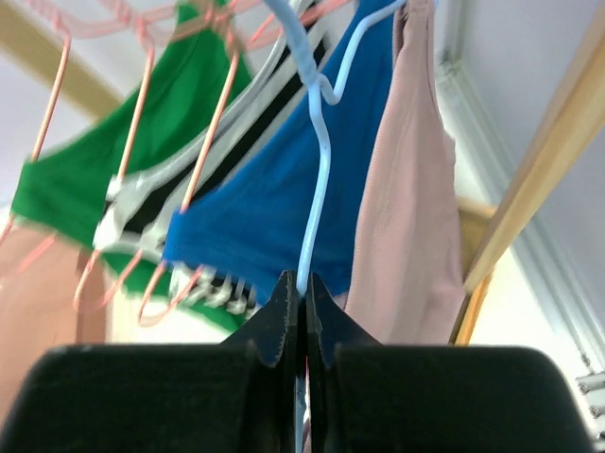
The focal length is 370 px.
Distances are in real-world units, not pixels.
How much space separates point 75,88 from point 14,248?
52.7 cm

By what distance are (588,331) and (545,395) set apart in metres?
0.652

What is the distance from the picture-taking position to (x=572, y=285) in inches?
21.98

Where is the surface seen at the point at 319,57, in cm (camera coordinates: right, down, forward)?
(1.4, -17.5, 37.1)

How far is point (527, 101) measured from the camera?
22.51 inches

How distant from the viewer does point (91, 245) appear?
355 millimetres

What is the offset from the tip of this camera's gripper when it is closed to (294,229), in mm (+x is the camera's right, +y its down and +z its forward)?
(-10, -20, 217)

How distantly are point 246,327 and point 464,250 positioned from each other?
57.6 centimetres

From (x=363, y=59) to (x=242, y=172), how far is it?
13.9cm

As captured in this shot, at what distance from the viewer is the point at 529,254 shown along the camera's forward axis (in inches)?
23.23

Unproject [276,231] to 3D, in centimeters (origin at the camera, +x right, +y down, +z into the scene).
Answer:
(-2.8, 0.1, 34.5)

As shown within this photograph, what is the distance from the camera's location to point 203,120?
39.5 centimetres

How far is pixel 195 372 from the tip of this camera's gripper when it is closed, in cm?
11.7

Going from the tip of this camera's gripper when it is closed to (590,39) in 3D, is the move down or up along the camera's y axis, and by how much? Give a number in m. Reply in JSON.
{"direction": "up", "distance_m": 0.095}

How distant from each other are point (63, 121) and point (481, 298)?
2.736ft

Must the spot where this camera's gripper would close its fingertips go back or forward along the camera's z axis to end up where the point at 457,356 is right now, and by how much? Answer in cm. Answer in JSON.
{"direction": "back", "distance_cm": 11.6}

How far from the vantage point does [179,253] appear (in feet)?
0.872

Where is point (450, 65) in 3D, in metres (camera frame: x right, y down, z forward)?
(0.305, -0.350, 0.777)

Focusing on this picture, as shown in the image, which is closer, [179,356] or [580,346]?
[179,356]

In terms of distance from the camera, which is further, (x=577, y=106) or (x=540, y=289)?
(x=540, y=289)

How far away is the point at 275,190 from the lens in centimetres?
31.2

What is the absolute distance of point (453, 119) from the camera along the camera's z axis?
72.2 centimetres

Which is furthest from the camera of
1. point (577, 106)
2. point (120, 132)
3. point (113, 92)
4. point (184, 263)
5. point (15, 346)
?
point (15, 346)

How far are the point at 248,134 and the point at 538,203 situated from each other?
248mm

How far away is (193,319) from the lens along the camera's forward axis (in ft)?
2.255

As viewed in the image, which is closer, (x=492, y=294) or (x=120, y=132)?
(x=120, y=132)

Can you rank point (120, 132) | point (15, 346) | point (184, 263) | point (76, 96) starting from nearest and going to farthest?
1. point (184, 263)
2. point (120, 132)
3. point (76, 96)
4. point (15, 346)
